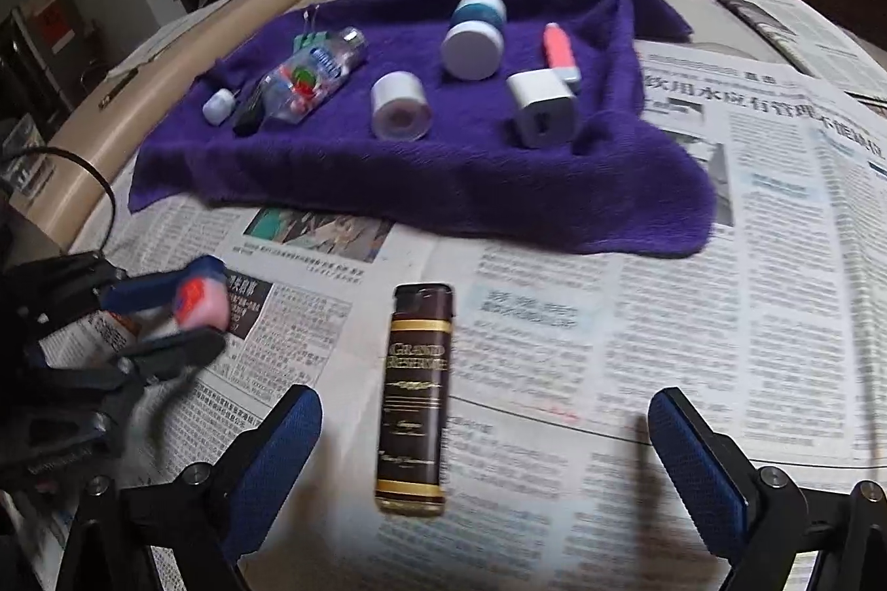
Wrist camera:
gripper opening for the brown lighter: 0.022 m
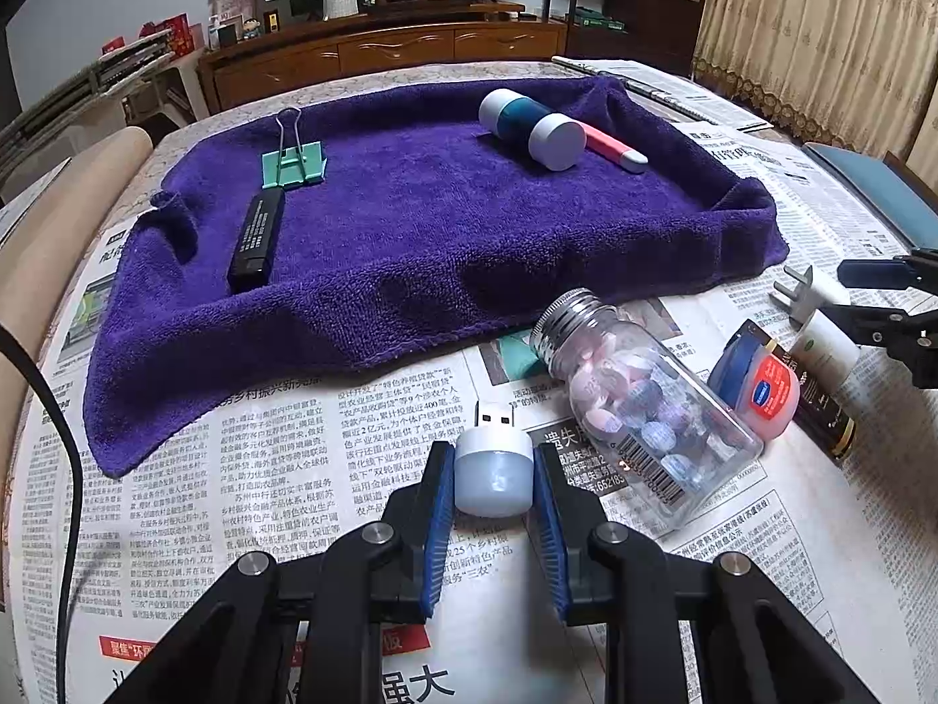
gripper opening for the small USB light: 0.021 m
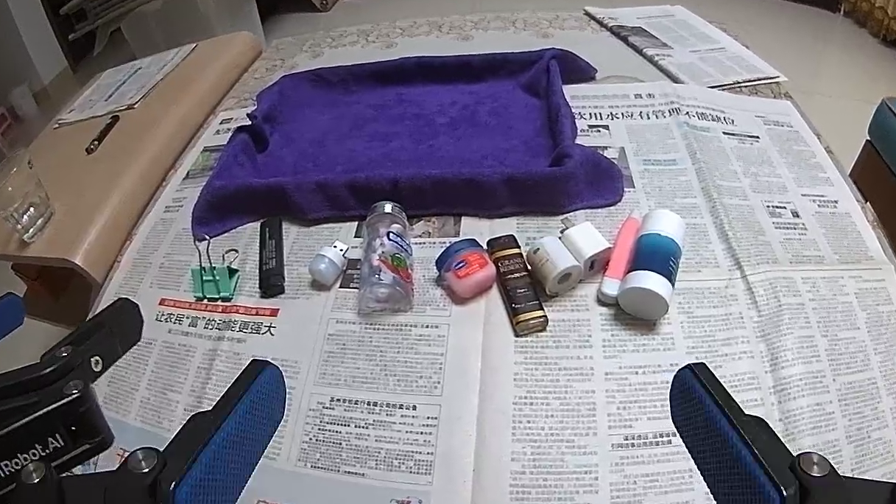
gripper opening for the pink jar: 0.040 m
